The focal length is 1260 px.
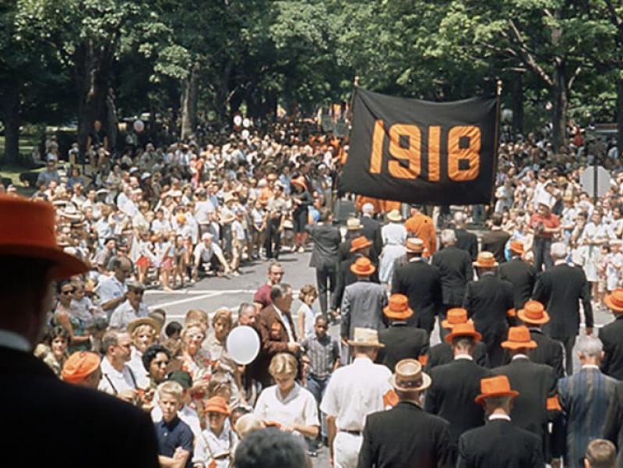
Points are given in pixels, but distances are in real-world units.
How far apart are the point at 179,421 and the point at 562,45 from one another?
109ft

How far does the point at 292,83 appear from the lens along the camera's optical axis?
7389 cm

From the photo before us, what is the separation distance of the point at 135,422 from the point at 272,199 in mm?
25518

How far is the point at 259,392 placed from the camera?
466 inches

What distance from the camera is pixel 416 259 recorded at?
45.4 feet

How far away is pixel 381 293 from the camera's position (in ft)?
43.9

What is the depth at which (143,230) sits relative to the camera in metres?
22.9

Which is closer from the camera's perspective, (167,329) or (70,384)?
(70,384)

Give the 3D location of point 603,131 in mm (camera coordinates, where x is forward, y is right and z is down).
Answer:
(59975, 13925, -4890)

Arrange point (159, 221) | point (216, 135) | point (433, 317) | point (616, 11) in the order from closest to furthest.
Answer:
point (433, 317) < point (159, 221) < point (616, 11) < point (216, 135)

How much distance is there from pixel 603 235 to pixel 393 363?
11.1 meters

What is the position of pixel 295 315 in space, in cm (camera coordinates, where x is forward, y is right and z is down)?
(2042, -26, 132)

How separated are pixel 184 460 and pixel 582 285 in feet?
21.7

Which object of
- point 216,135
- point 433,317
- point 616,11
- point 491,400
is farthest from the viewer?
point 216,135

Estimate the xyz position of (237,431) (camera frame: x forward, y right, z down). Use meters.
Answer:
(8.36, -0.49, 1.31)

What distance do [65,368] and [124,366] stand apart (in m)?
1.86

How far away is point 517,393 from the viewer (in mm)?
8543

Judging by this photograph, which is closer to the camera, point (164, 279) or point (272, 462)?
point (272, 462)

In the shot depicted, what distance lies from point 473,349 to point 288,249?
19.8 m

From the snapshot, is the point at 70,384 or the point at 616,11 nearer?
the point at 70,384

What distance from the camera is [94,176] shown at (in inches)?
1358

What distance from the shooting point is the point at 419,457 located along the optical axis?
7.71 m

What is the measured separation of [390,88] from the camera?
209 feet
